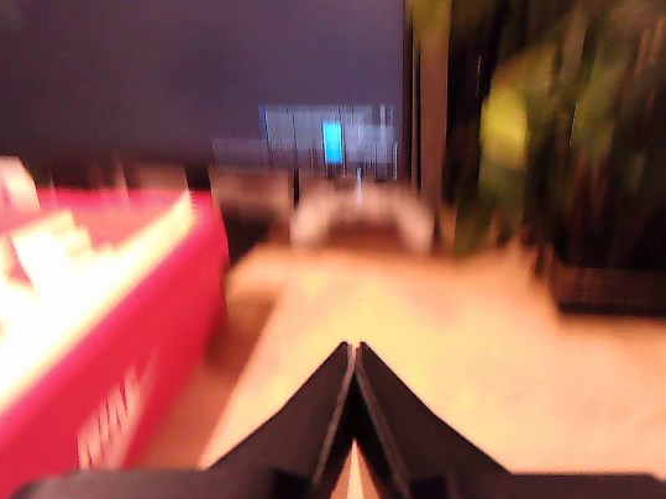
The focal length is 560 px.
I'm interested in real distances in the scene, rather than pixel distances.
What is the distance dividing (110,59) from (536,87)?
0.37 metres

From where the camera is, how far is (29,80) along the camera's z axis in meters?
0.55

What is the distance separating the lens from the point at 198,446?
36.8 cm

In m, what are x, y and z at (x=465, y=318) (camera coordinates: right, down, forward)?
(0.112, 0.058, 0.473)

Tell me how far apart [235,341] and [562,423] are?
0.25 m

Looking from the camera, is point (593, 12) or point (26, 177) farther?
point (26, 177)

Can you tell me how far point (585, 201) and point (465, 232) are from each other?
11.3 centimetres

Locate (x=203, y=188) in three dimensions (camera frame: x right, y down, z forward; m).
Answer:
(-0.145, -0.069, 0.632)

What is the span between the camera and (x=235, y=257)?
59.6cm

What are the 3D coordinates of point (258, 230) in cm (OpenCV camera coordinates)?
(-8.5, -2.2, 64.7)

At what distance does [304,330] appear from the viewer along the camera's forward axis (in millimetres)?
475

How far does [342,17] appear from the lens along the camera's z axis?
43.2 centimetres

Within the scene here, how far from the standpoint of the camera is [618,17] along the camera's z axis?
0.36 meters

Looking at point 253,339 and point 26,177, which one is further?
point 26,177

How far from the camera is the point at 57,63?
0.53 m

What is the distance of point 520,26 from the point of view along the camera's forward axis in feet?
1.56

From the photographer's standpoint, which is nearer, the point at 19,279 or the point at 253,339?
the point at 19,279

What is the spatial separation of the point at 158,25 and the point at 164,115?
7.8cm

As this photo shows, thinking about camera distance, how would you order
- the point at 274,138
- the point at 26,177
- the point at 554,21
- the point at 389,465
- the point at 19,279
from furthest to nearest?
1. the point at 26,177
2. the point at 274,138
3. the point at 554,21
4. the point at 19,279
5. the point at 389,465

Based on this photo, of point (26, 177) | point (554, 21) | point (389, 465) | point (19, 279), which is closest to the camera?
point (389, 465)

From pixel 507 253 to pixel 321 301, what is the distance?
0.20 m

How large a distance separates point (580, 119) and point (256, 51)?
25.8 cm

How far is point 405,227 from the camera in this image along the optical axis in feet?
1.97
